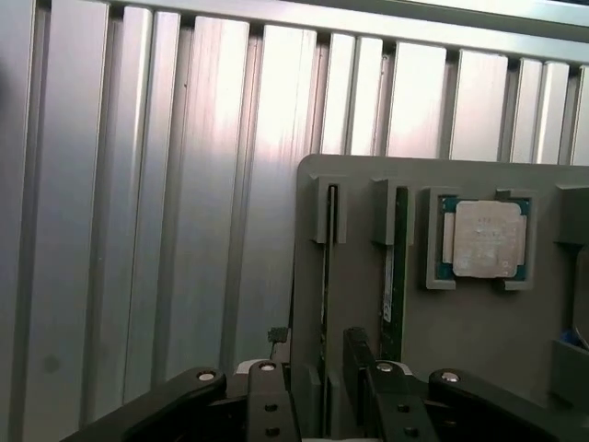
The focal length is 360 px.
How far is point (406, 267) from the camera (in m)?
0.186
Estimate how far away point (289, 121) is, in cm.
21.3
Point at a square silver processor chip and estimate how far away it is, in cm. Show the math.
Location: (490, 227)
Edge pixels: (487, 277), (491, 200)
Size in the image = √((491 − 487)² + (277 − 200)²) = 77 px
Real size ≈ 4.3 cm
Depth = focal length × real size / size in the image = 360 × 4.3 / 77 = 20.1 cm
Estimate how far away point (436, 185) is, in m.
0.212
